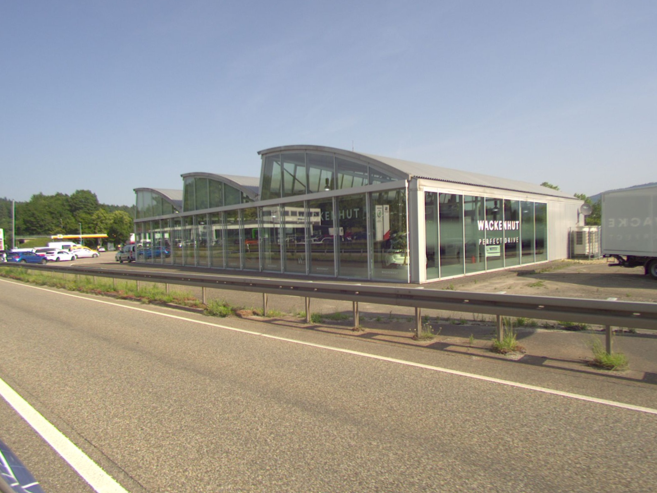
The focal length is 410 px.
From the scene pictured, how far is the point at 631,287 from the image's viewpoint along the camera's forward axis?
45.1 ft

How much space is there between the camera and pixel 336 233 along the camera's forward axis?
61.1ft

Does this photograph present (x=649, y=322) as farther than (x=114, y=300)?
No

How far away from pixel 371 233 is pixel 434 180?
326 cm

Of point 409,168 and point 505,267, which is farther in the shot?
point 505,267

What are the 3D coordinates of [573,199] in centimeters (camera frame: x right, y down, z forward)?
(1654, -305, 2807)

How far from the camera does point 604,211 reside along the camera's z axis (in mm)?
17785

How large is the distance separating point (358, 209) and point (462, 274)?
5213mm

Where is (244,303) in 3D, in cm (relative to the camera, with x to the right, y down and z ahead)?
(-237, 158, 1168)

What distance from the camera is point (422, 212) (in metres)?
15.6

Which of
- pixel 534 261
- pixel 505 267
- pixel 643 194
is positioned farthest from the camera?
pixel 534 261

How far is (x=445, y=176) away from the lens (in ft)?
59.8

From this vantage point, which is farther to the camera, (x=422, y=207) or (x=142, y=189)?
(x=142, y=189)

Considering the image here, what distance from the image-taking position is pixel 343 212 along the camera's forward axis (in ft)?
61.2

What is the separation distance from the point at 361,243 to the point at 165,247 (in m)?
21.2

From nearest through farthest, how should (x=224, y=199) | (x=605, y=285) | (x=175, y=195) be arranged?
(x=605, y=285) < (x=224, y=199) < (x=175, y=195)

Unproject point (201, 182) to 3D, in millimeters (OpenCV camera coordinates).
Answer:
(-8791, -4308, 28350)

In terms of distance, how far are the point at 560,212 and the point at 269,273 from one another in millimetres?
18582

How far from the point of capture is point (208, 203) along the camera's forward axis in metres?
27.3

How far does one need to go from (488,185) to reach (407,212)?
6803 mm

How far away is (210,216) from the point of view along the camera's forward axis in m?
27.4

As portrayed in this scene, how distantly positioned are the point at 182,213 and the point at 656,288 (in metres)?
27.1

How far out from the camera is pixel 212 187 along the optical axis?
2709 cm
